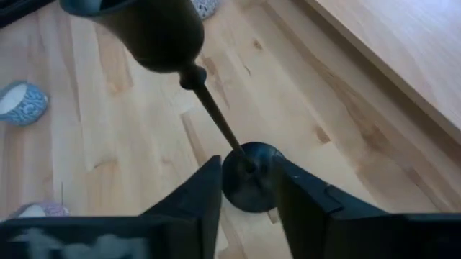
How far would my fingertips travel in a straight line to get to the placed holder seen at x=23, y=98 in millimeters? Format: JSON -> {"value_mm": 363}
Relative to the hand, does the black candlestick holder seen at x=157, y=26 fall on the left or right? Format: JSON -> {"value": "left"}
